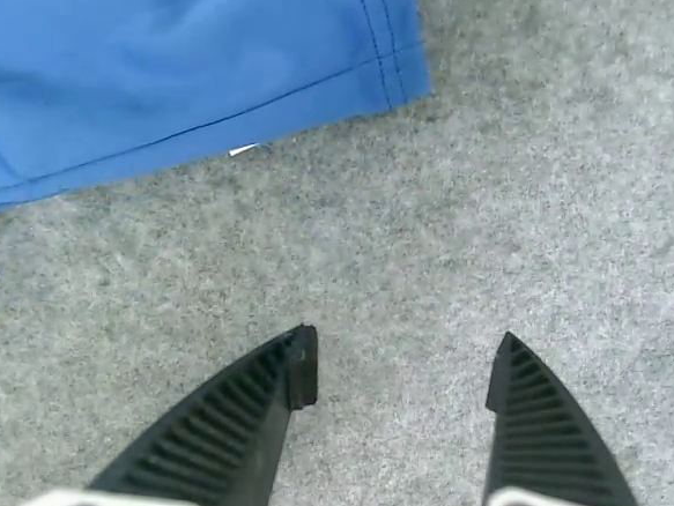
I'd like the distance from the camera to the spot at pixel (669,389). Maybe 0.246 meters.
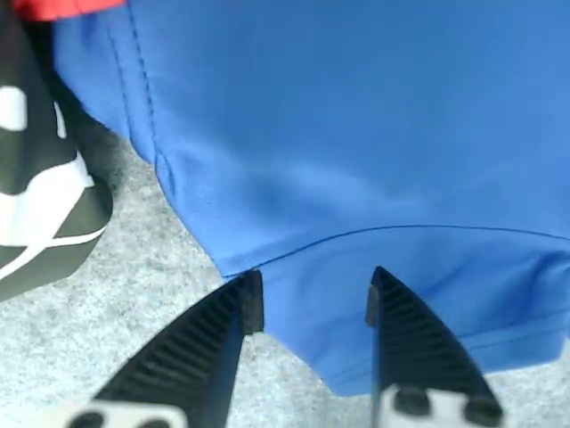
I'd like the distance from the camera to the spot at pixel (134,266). Maybe 0.164 meters.
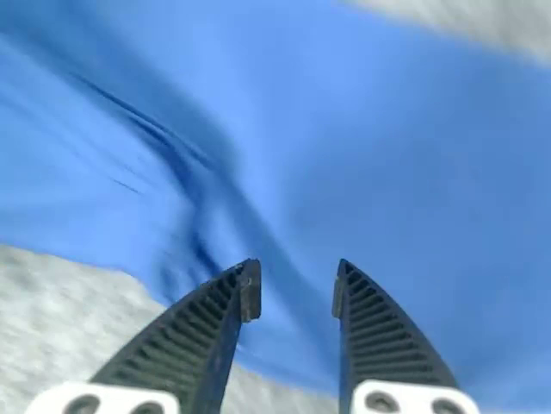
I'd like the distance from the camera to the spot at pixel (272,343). Maybe 0.176 meters.
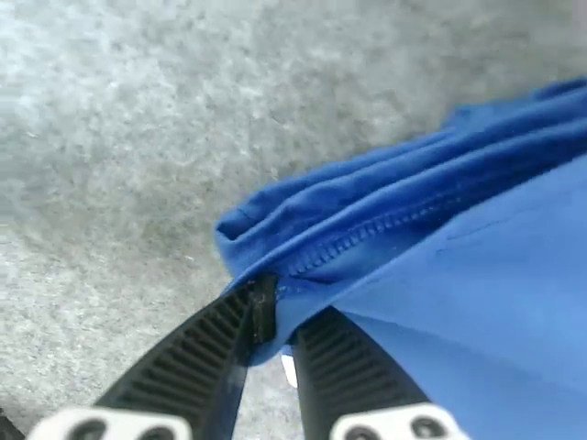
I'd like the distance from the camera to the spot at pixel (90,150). Maybe 0.153 meters.
